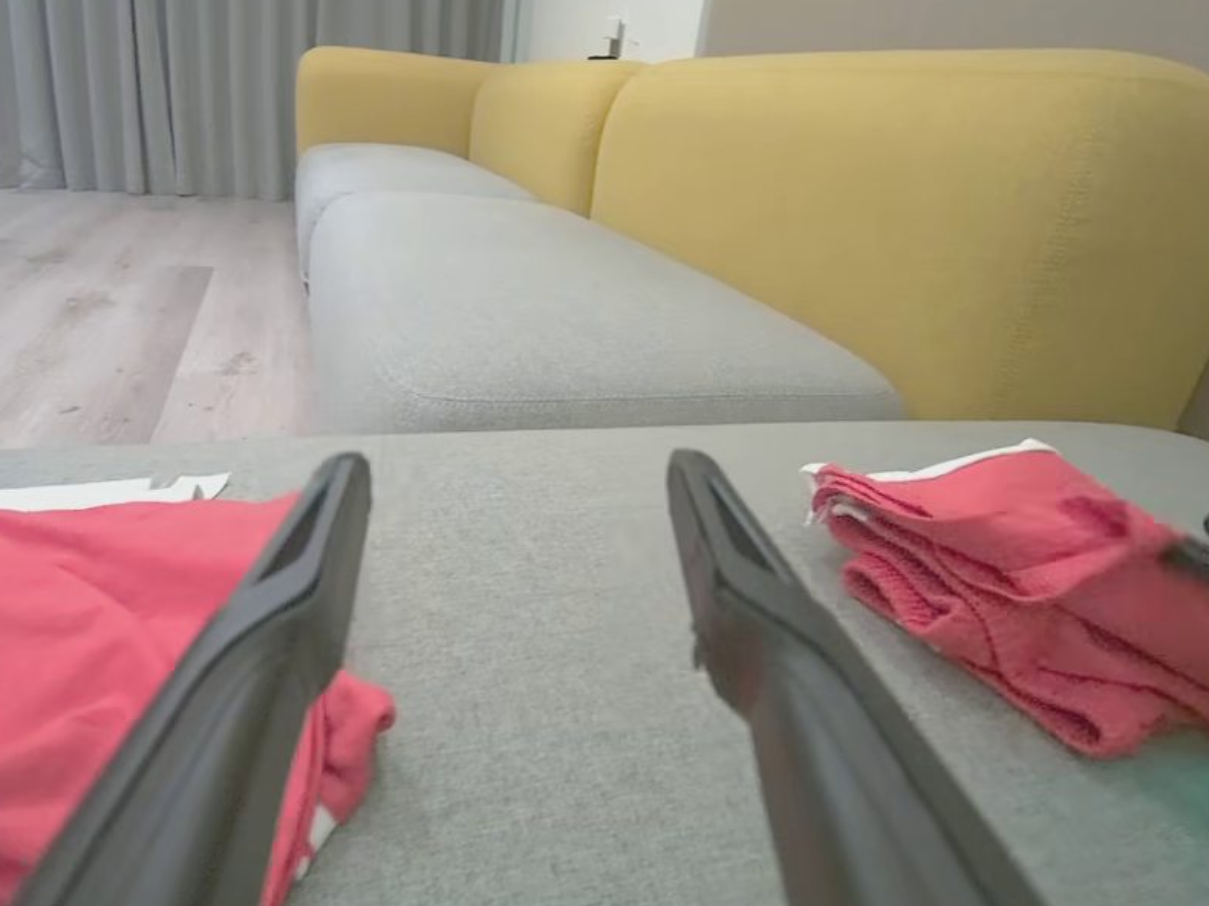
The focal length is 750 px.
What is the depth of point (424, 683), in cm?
24.9
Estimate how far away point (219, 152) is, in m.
3.26
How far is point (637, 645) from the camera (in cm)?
27.5
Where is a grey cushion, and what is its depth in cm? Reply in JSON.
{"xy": [507, 322], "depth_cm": 72.3}
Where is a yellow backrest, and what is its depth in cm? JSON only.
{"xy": [983, 207], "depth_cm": 72.8}
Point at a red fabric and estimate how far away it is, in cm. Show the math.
Position in the image: (1003, 562)
Endpoints: (1024, 711), (1155, 522)
Size in pixels = √((1155 − 1024)² + (711 − 522)²) = 230 px
Real size ≈ 7.9 cm
Distance from the camera = focal length × real size / size in pixels = 750 × 7.9 / 230 = 25.8 cm
